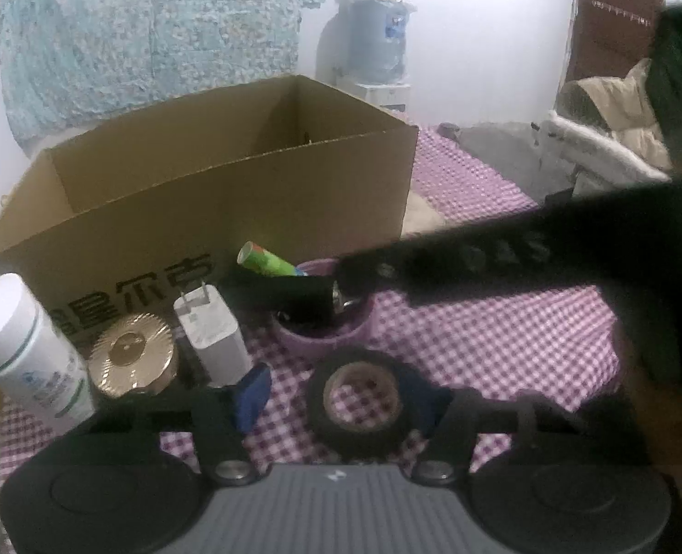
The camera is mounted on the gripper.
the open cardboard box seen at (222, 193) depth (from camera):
0.182m
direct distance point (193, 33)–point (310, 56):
0.545m
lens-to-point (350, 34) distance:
1.242m
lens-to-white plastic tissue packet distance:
white plastic tissue packet not found
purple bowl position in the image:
(330, 338)
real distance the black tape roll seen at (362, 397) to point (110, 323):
0.172m
